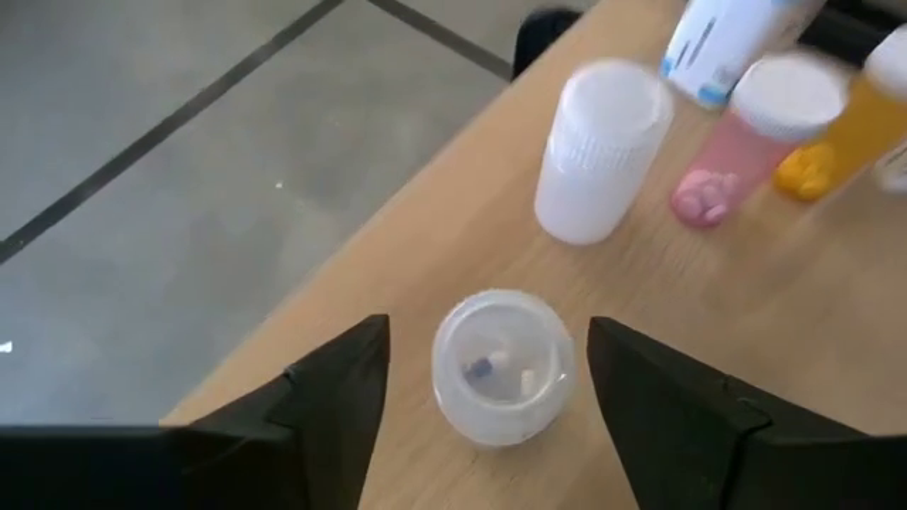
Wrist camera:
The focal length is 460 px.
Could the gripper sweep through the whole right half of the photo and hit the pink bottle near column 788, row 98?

Yes.

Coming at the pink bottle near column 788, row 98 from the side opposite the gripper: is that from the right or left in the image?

Right.

